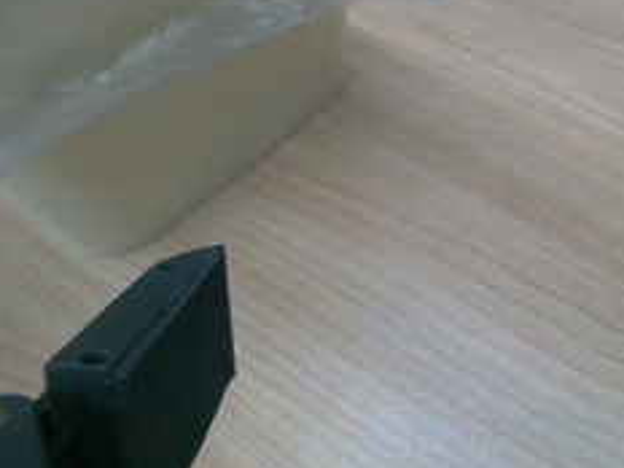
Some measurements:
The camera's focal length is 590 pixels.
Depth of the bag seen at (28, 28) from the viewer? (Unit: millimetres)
About 142 millimetres.
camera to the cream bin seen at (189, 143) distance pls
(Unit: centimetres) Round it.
About 21 centimetres.
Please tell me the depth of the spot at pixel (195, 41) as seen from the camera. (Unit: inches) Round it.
About 6 inches.
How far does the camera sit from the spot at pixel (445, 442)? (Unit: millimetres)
About 159 millimetres.
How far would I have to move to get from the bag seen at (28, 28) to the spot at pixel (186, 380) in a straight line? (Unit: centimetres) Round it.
About 10 centimetres.
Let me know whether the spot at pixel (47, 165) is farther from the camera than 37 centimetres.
No.
